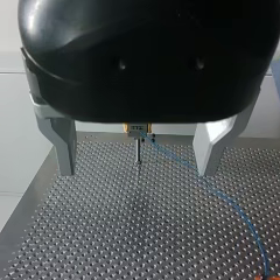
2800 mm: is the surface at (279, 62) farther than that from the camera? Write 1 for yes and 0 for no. 0
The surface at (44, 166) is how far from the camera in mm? about 910 mm
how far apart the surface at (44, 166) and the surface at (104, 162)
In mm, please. about 156 mm
